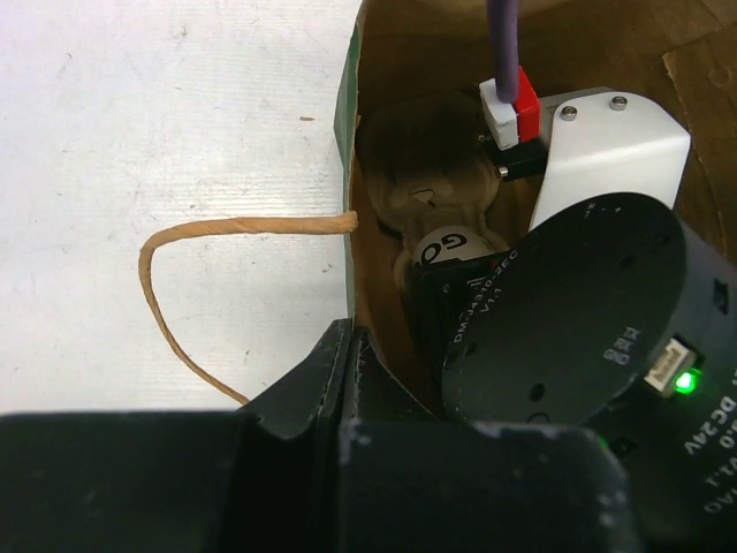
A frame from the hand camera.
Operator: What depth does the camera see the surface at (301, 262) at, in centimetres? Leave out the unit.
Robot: 39.6
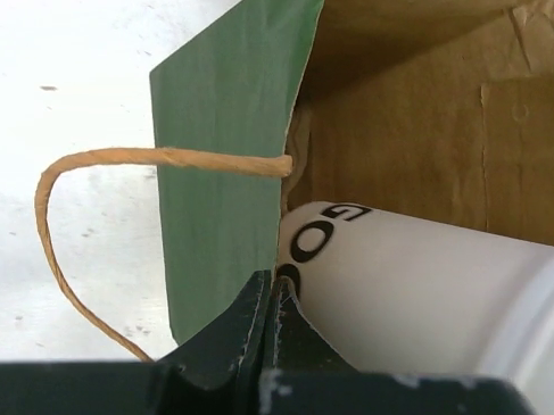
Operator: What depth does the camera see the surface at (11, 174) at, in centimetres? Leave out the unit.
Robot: 39.8
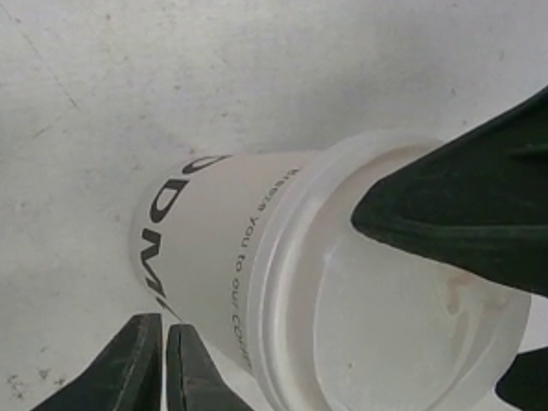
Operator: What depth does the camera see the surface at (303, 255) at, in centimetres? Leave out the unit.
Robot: 17.7
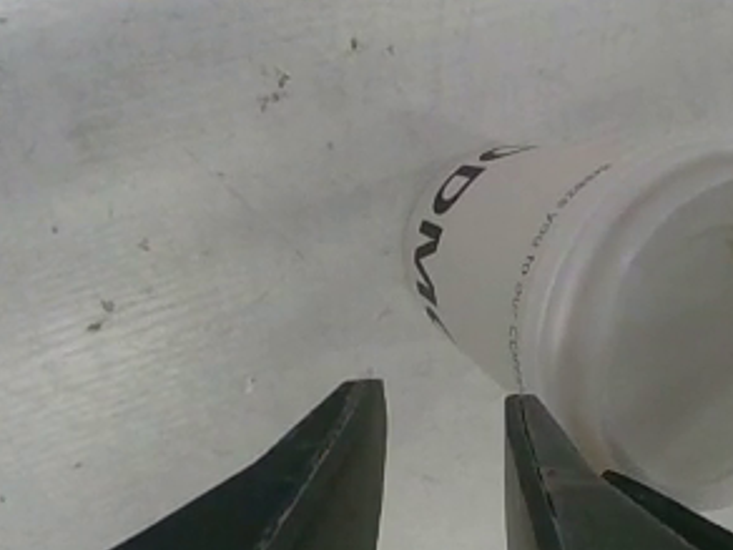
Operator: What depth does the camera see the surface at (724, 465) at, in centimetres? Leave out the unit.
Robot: 21.5
